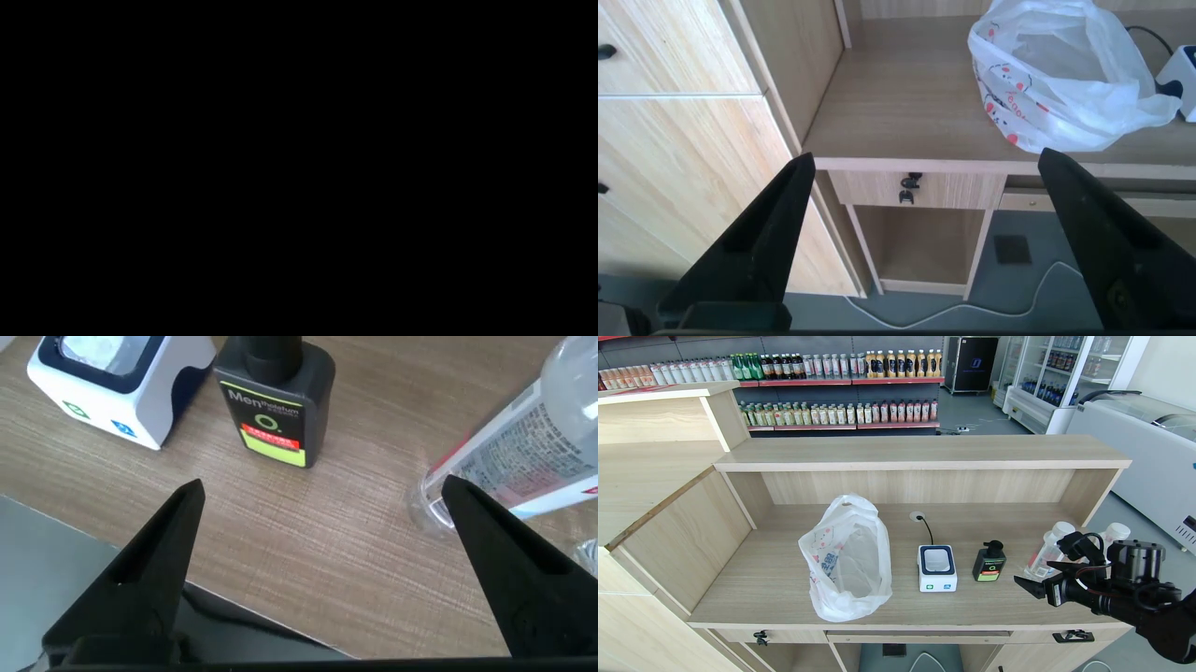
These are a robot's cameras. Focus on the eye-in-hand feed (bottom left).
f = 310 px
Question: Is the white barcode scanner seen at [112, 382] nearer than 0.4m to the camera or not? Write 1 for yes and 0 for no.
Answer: 1

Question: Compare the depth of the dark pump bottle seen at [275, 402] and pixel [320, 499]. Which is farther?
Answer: Pixel [320, 499] is the farther one.

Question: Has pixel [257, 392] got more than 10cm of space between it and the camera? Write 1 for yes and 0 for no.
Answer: 1

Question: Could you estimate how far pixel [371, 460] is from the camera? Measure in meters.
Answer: 0.258m, roughly.

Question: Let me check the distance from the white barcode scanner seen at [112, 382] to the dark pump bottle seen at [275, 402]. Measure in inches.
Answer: Approximately 5.0in.

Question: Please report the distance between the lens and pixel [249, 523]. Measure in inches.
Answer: It's about 9.5in away.

